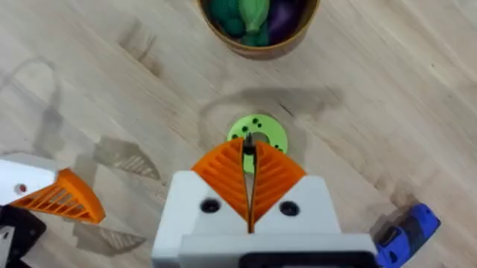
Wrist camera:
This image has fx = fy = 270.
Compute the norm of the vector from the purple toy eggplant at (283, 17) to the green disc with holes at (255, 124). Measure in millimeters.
Just about 150 millimeters.
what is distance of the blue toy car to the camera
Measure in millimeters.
About 412 millimeters.
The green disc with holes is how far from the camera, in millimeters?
The camera is 400 millimeters from the green disc with holes.
